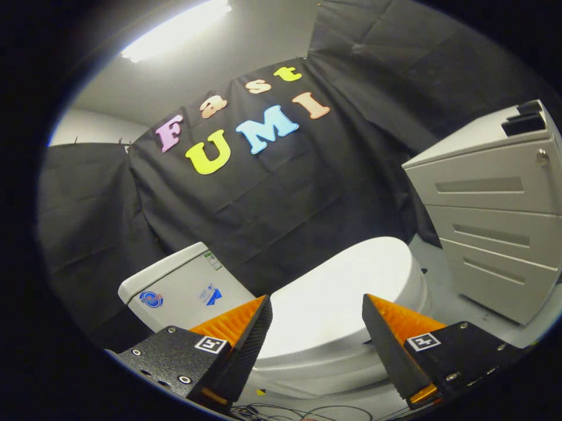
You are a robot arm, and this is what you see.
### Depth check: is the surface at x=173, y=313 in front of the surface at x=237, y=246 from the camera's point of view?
yes

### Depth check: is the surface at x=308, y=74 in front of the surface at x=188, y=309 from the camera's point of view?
no

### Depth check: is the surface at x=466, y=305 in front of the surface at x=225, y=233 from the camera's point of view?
yes

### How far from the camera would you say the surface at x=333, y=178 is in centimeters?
110.4 centimeters

